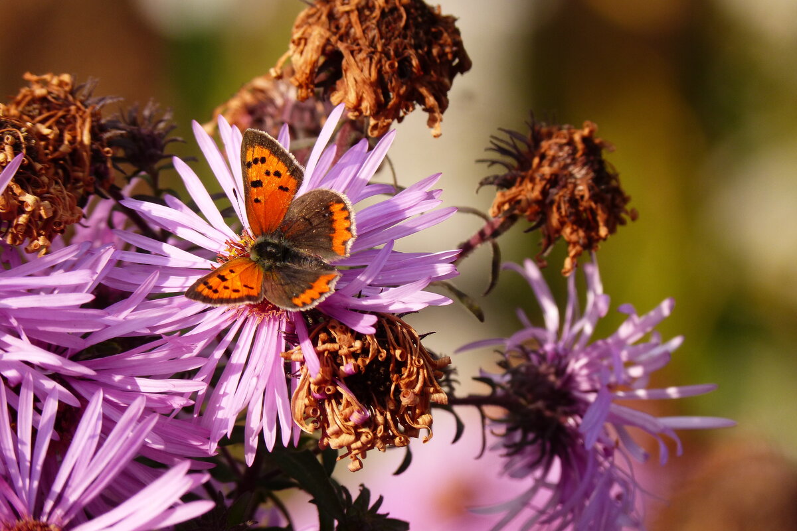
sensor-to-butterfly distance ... 13cm
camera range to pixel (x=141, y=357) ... 11cm
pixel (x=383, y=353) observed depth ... 11cm
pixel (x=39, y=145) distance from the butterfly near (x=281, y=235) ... 3cm
